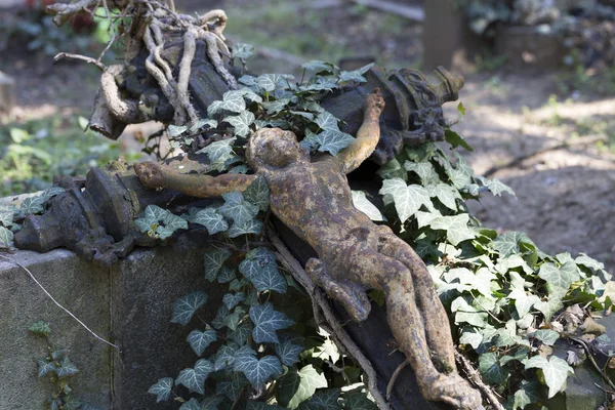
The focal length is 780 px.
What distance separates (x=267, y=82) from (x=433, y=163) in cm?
79

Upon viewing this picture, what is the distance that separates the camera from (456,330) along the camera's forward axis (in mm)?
2752

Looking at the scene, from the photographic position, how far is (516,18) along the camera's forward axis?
336 inches

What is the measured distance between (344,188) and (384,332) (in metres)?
0.54

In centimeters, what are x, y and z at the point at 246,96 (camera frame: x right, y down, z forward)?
(-24, -43, 311)

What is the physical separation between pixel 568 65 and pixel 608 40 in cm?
44

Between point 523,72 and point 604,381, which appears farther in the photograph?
point 523,72

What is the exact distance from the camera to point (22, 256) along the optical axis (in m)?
2.69

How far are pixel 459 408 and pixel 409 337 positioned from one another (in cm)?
24

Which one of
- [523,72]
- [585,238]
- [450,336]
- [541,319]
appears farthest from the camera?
[523,72]

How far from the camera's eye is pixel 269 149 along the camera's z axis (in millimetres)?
2816

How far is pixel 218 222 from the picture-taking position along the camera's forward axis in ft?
8.80

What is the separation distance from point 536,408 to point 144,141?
96.5 inches

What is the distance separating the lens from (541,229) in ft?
16.0

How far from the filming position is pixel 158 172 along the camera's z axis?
2.79 m

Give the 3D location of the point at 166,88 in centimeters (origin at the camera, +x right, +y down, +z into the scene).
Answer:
(-61, -50, 335)

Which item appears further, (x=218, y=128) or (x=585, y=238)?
(x=585, y=238)

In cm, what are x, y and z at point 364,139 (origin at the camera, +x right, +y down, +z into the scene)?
(22, -25, 296)

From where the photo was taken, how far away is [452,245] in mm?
3086

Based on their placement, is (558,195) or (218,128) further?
(558,195)

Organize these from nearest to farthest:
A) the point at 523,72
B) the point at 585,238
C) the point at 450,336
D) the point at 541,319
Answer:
1. the point at 450,336
2. the point at 541,319
3. the point at 585,238
4. the point at 523,72

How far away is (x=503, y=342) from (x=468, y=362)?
0.46 ft

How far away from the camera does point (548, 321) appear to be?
9.11 feet
